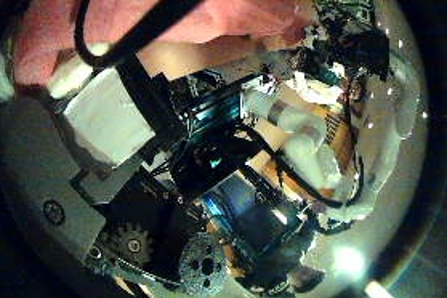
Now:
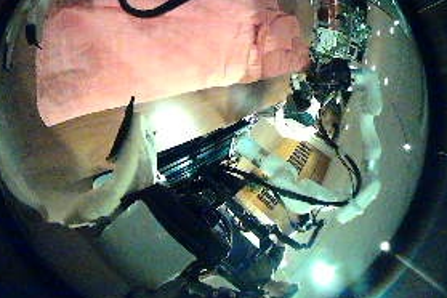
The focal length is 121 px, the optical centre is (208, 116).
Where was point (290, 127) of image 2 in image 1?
[314, 89]
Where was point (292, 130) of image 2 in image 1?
[316, 93]
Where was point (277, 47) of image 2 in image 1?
out of view
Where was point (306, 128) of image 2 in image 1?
[331, 89]
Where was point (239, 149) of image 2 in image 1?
[251, 108]
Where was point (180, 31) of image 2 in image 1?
out of view
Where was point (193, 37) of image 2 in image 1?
out of view
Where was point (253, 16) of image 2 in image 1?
out of view
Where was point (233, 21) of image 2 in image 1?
out of view
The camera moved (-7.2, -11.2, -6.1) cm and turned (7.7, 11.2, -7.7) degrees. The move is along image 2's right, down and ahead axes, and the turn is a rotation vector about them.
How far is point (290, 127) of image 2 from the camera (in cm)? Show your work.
Same point in image 1: (314, 89)
Lens distortion: too large to triangulate
Depth ≈ 111.0 cm
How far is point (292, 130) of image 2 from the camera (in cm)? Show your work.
Same point in image 1: (316, 93)
Lens distortion: too large to triangulate
Depth ≈ 110.9 cm
